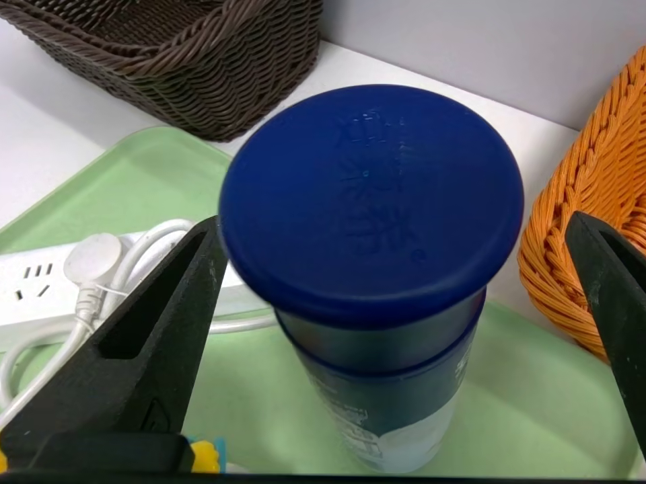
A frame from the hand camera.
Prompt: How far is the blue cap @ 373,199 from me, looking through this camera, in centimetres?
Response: I'd estimate 6.7 cm.

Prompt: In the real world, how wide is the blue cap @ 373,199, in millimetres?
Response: Close to 46 mm.

